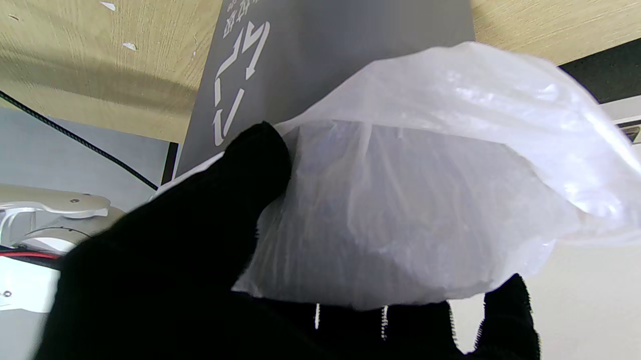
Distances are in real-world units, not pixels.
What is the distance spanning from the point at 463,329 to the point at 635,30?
36.2 centimetres

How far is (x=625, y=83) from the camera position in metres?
0.272

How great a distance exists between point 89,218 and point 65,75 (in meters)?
0.305

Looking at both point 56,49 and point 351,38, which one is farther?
point 56,49

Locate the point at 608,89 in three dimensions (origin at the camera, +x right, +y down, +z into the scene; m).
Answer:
(0.299, -0.098, 0.280)

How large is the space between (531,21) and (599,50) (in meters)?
0.098

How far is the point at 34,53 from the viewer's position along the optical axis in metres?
0.375

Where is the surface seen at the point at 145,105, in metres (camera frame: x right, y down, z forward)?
(-0.330, -0.145, 0.503)

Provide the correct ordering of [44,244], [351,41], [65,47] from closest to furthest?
[351,41] < [44,244] < [65,47]

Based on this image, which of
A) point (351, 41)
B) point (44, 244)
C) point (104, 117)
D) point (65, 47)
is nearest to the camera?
point (351, 41)

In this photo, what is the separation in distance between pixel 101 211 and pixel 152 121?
35.5 cm

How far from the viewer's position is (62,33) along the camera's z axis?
0.332 metres

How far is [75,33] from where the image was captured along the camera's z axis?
330 millimetres

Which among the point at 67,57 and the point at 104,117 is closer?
the point at 67,57

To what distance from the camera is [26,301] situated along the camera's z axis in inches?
9.57

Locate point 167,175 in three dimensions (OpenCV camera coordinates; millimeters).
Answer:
(-671, -36, 1167)

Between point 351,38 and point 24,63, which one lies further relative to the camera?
point 24,63

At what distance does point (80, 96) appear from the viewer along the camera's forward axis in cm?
49.0

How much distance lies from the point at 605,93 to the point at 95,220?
1.794 feet

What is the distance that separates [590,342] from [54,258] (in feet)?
1.642

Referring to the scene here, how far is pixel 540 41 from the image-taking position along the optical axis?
28.6 cm

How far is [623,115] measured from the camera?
0.265m

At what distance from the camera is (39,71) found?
42.2 cm
